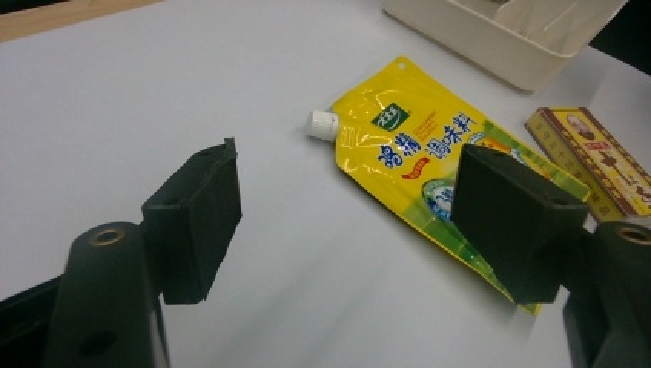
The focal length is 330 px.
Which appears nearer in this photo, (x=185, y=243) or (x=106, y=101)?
(x=185, y=243)

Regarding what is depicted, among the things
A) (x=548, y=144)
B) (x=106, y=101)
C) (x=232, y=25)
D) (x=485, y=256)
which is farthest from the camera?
(x=232, y=25)

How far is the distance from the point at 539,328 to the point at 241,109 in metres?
0.259

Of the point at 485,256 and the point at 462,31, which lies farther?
the point at 462,31

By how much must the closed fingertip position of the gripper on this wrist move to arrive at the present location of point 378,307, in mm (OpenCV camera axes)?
(26, 76, 86)

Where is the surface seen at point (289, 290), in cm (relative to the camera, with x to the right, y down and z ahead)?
(-2.1, 6.0, 18.9)

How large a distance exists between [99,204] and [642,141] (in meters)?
0.508

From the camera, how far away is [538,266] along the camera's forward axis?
0.252ft

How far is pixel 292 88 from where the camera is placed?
0.298 meters

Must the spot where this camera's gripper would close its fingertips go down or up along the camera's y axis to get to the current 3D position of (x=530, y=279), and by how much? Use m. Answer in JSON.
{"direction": "down", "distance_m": 0.027}

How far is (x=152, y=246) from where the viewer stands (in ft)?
0.244

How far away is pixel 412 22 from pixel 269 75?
205 millimetres

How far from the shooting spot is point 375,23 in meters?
0.402

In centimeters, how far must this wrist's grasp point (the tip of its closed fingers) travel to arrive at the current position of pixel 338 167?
14.5

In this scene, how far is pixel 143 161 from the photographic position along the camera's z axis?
0.222 meters

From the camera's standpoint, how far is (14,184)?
0.195 metres

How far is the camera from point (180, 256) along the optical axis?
75 mm

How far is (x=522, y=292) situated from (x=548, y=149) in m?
0.283

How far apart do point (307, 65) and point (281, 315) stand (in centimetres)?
23.6

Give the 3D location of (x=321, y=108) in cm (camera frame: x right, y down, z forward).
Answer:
(-0.3, -6.6, 29.0)

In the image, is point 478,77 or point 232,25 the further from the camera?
point 478,77

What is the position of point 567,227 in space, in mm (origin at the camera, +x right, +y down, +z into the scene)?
(53, 10, 73)

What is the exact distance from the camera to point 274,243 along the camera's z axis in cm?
20.5

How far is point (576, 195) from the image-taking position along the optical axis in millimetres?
266

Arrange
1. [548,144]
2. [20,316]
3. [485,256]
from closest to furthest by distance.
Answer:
[20,316]
[485,256]
[548,144]

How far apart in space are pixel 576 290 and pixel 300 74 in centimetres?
28.4

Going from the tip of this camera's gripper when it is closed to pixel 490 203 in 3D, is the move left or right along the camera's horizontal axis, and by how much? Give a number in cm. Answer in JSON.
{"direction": "right", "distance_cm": 4.0}
